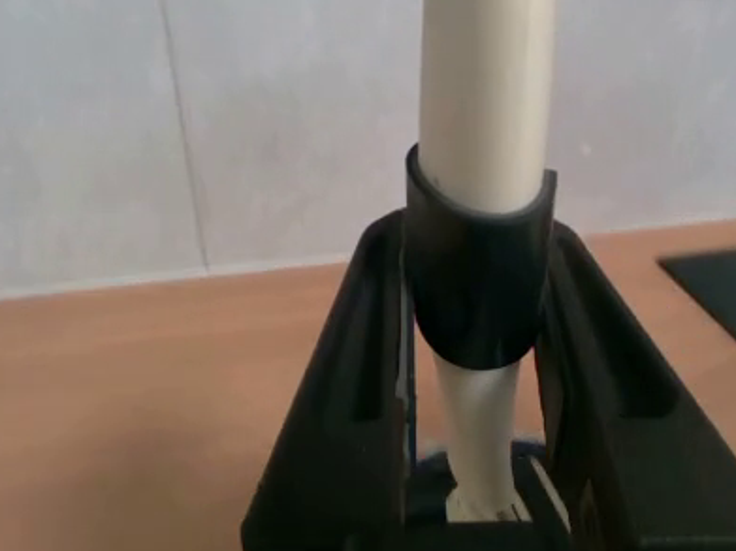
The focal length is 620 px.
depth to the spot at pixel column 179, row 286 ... 624 millimeters.
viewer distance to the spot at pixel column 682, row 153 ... 659 millimeters.
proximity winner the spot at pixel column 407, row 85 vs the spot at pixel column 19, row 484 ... The spot at pixel column 19, row 484.
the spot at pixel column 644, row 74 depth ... 595 millimeters.
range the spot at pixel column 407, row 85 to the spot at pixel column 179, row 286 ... 297 millimeters.
